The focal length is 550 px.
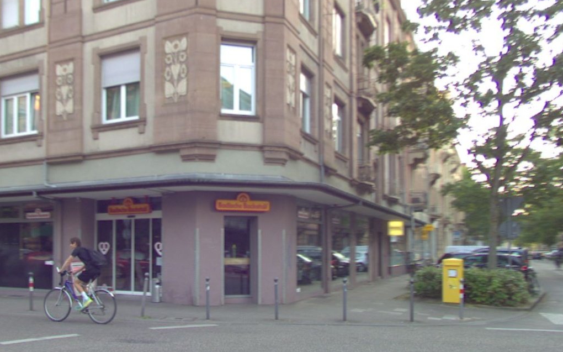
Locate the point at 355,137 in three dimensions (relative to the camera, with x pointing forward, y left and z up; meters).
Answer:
(23.99, -2.93, 1.50)

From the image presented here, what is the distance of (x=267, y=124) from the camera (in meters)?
15.5

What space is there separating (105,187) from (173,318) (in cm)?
400

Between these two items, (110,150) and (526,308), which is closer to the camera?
(110,150)

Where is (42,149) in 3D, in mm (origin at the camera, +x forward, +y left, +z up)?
(16497, 7462, 869)

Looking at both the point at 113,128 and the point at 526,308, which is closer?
the point at 113,128

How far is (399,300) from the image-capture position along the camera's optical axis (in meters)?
18.3

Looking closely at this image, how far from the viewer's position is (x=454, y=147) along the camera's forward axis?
21.2 metres

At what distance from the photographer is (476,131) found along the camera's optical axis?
18.4m

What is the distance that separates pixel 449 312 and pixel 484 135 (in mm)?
7843

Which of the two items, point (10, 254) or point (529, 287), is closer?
point (10, 254)

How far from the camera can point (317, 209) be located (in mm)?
19274

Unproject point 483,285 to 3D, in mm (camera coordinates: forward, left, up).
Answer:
(16733, -5621, -3075)

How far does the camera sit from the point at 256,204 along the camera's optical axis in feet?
49.0

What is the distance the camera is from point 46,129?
647 inches

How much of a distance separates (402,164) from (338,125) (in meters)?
14.9

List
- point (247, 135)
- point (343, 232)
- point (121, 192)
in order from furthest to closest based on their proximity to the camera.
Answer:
point (343, 232)
point (247, 135)
point (121, 192)

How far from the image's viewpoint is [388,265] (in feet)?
102

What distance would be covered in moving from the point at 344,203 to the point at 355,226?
5445 mm

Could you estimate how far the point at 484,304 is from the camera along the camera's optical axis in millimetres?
16846

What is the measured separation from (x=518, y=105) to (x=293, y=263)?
7631 millimetres

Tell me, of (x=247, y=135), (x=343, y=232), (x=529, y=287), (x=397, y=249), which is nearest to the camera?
(x=247, y=135)

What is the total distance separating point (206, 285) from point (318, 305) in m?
3.23
